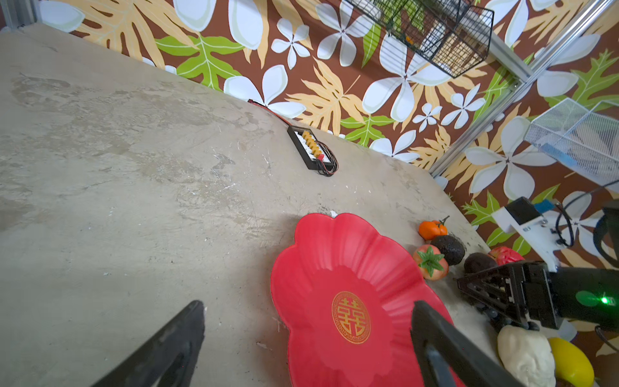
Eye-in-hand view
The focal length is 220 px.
Question: Say right or left: where are the gripper jaws relative to the gold emblem in the photo?
Answer: left

Question: So in this frame, is the gripper off to the left or the right of the red flower-shaped fruit bowl located at column 349, row 285?
Answer: left

